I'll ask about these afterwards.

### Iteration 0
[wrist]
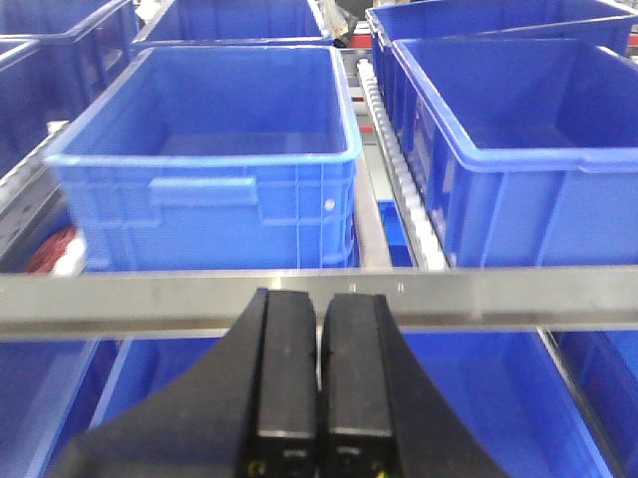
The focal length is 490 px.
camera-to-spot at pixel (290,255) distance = 0.566 meters

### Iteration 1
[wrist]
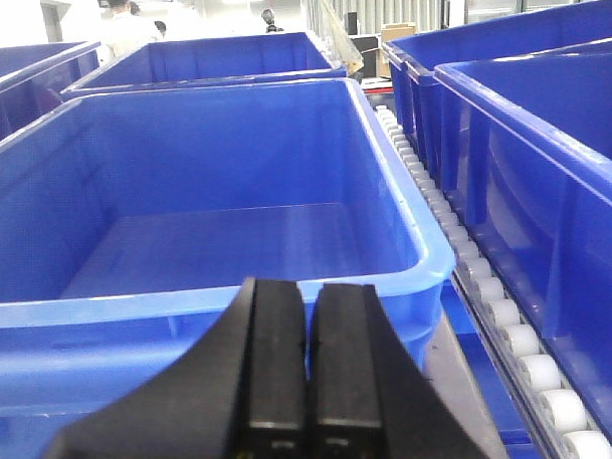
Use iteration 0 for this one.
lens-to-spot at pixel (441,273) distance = 0.571 meters
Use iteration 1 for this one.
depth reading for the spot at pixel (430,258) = 0.214 meters
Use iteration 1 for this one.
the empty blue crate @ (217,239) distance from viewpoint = 0.571 meters
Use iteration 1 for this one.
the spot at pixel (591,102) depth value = 0.609 meters
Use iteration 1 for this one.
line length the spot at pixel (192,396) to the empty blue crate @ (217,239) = 0.505 meters
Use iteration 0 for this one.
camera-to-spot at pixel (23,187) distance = 0.708 meters
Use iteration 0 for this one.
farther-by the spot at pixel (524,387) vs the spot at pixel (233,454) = 0.920 meters
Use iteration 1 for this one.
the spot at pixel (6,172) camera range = 0.409 meters
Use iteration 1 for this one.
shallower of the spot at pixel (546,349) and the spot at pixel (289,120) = the spot at pixel (546,349)
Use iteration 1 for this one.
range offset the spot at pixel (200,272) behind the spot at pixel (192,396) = 0.442 meters
